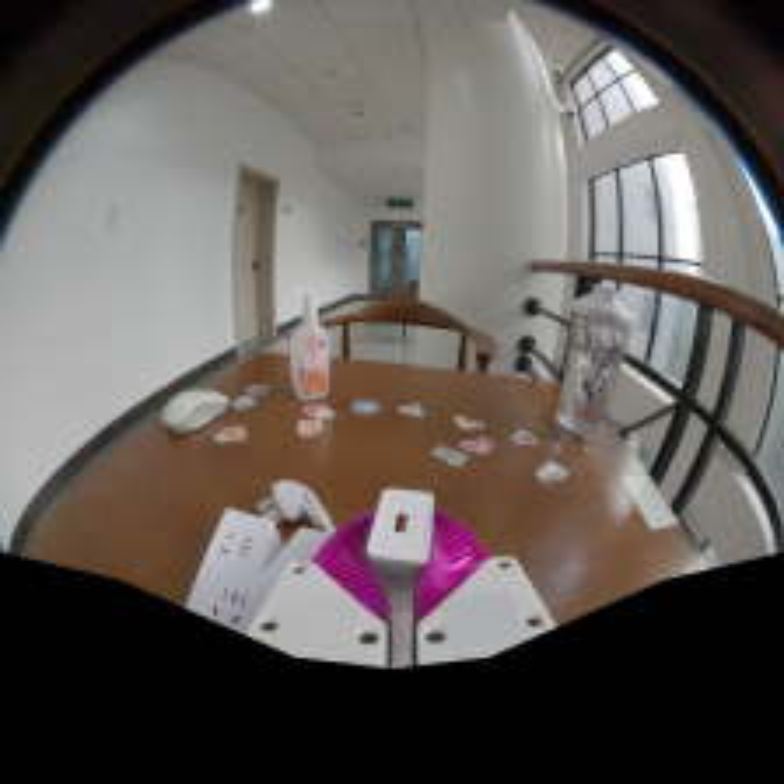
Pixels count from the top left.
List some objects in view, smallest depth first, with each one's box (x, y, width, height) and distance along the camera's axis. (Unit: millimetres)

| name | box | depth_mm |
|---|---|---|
| white paper | [186, 508, 94, 122] | 133 |
| clear plastic water bottle | [556, 284, 78, 154] | 297 |
| white computer mouse | [161, 388, 67, 46] | 327 |
| small colorful sticker | [217, 427, 31, 17] | 337 |
| small colorful sticker | [458, 438, 36, 17] | 353 |
| small colorful sticker | [298, 420, 24, 18] | 369 |
| white pump bottle | [290, 294, 39, 105] | 402 |
| small colorful sticker | [354, 399, 28, 17] | 430 |
| wooden chair | [322, 301, 175, 73] | 1124 |

